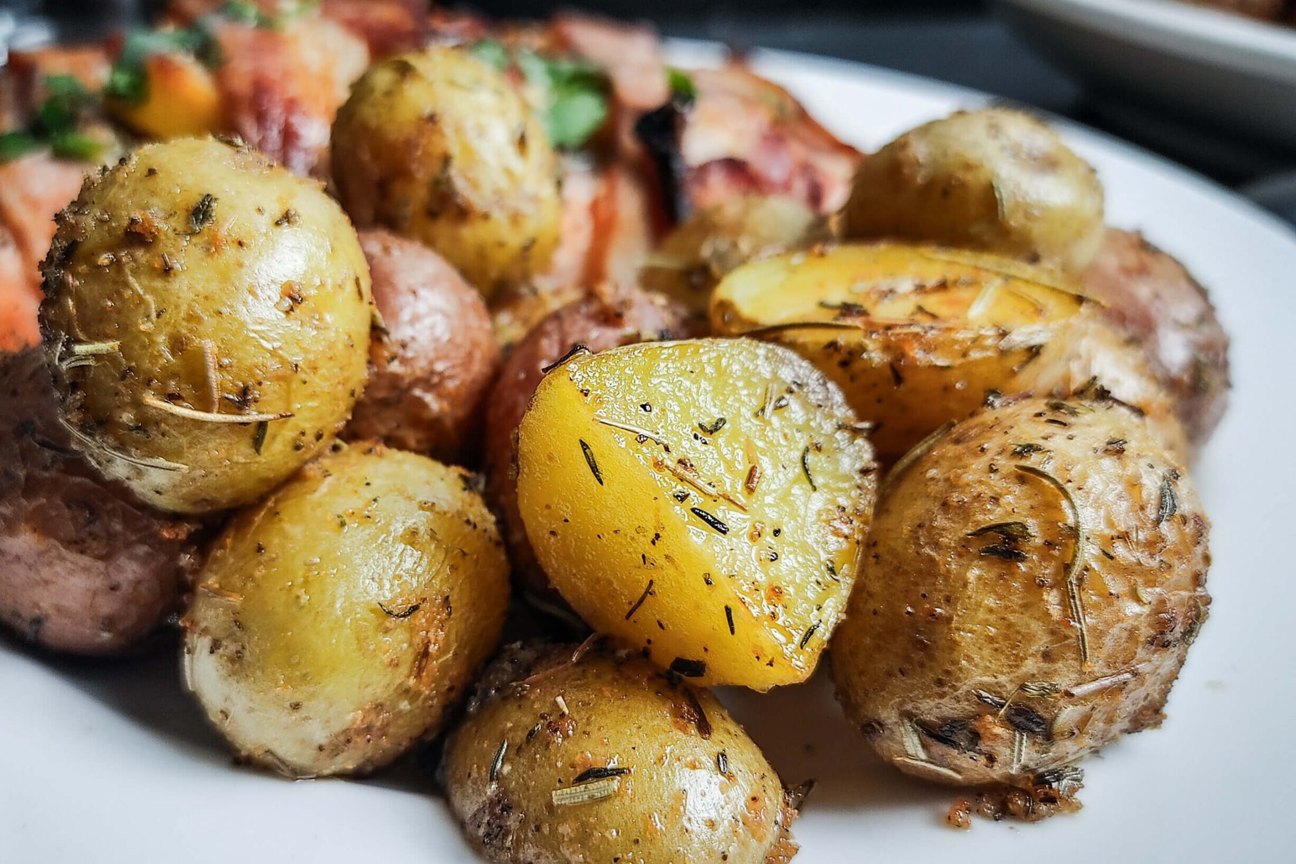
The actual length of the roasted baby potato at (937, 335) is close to 0.052 meters.
